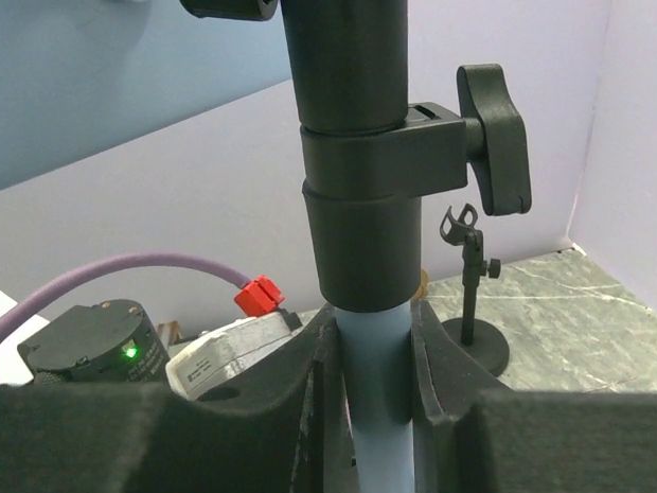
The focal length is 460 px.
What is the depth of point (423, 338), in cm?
10.6
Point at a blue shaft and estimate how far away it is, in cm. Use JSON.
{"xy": [375, 347], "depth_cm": 11.1}
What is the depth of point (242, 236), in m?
0.665
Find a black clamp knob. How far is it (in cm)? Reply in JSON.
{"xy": [494, 124], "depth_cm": 10.1}
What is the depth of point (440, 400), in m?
0.072
